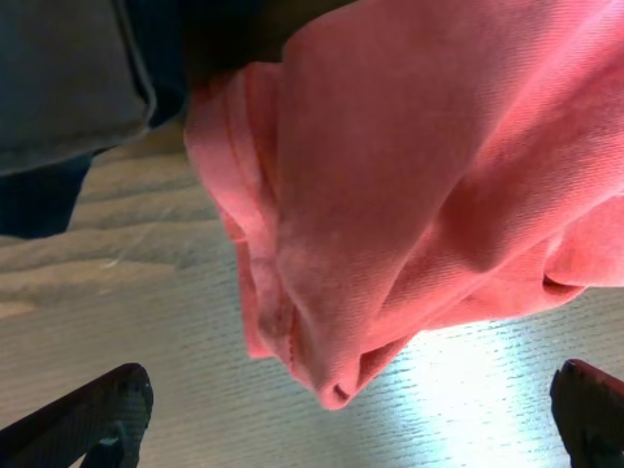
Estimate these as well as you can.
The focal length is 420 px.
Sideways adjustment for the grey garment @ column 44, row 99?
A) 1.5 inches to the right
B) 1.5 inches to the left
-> B
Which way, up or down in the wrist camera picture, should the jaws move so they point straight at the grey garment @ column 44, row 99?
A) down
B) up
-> B
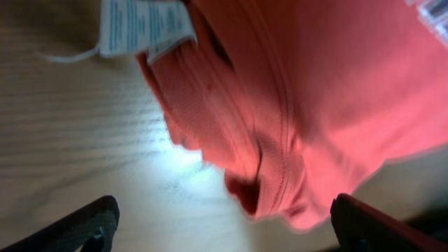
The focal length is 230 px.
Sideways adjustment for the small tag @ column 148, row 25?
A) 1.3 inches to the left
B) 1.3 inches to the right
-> A
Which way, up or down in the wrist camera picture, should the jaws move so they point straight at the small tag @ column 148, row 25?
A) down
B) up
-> B
